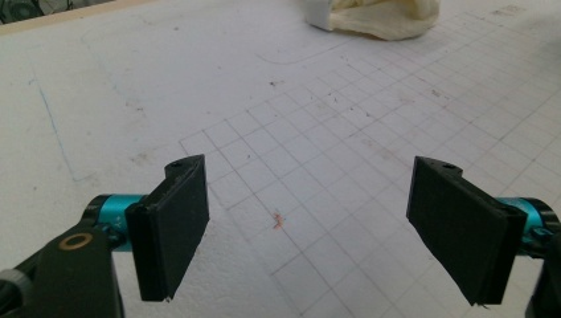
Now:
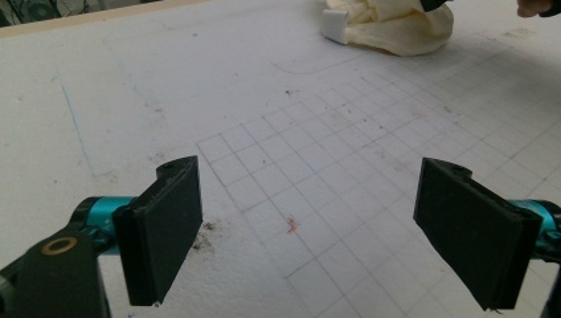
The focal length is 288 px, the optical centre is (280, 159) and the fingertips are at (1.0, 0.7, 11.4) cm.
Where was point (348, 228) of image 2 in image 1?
[335, 220]
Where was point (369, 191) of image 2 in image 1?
[356, 181]
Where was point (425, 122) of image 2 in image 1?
[413, 107]
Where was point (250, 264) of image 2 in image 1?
[236, 262]
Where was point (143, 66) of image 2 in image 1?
[123, 64]
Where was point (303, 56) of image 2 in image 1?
[288, 45]
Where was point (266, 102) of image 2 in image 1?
[250, 95]
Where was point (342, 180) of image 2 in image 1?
[328, 172]
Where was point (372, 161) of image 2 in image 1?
[359, 150]
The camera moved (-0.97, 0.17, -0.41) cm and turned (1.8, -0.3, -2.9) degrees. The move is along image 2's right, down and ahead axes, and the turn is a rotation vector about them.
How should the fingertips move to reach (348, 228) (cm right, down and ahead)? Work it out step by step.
Match in image 1: (335, 220)
Lens distortion: small
With the camera's turn undone = (335, 220) rotated by (-1.8, 0.3, 2.9) degrees = (334, 232)
Parallax in x = 334 - 348 = -14 px
Pixels from centre = 334 - 280 = 54 px
Depth = (focal length * move right - pixels from centre * move ahead) / parallax = (288 * (-0.97) - 54 * (-0.41)) / (-14) = (-279.36 - (-22.14)) / (-14) = -257.22 / (-14) = 18.4 cm
Right of the camera = (x - centre x) * depth / focal length = (348 - 280) * 18.4 / 288 = 4.3 cm
Down from the camera = (y - centre y) * depth / focal length = (228 - 159) * 18.4 / 288 = 4.4 cm
Offset = (right, down, depth) - fingertips = (4.3, 4.4, 18.4) - (1.0, 0.7, 11.4) = (3.3, 3.7, 7.0) cm
If I closed now, would that point be between the fingertips? no
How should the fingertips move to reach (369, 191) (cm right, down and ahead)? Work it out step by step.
Match in image 1: (356, 181)
Lens distortion: small
With the camera's turn undone = (356, 181) rotated by (-1.8, 0.3, 2.9) degrees = (356, 194)
Parallax in x = 356 - 369 = -13 px
Pixels from centre = 356 - 280 = 76 px
Depth = (focal length * move right - pixels from centre * move ahead) / parallax = (288 * (-0.97) - 76 * (-0.41)) / (-13) = (-279.36 - (-31.16)) / (-13) = -248.2 / (-13) = 19.1 cm
Right of the camera = (x - centre x) * depth / focal length = (369 - 280) * 19.1 / 288 = 5.9 cm
Down from the camera = (y - centre y) * depth / focal length = (191 - 159) * 19.1 / 288 = 2.1 cm
Offset = (right, down, depth) - fingertips = (5.9, 2.1, 19.1) - (1.0, 0.7, 11.4) = (4.9, 1.4, 7.7) cm
If I closed now, would that point be between the fingertips? no
